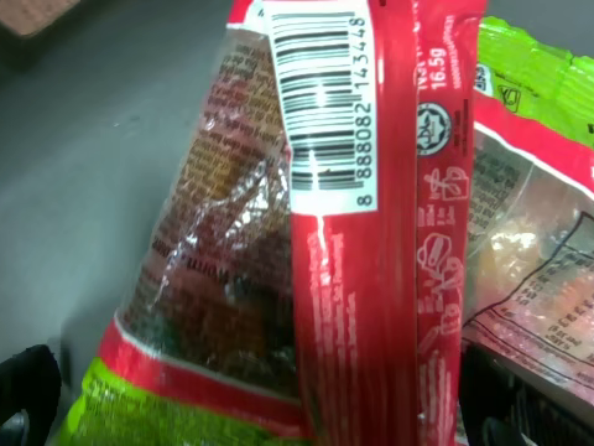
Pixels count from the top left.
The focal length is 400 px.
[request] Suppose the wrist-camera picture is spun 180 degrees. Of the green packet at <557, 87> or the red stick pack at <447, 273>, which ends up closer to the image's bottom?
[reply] The green packet.
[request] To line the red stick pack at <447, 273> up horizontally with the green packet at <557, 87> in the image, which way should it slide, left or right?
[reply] Right.
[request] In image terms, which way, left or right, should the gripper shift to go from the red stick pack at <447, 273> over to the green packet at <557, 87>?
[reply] Right.
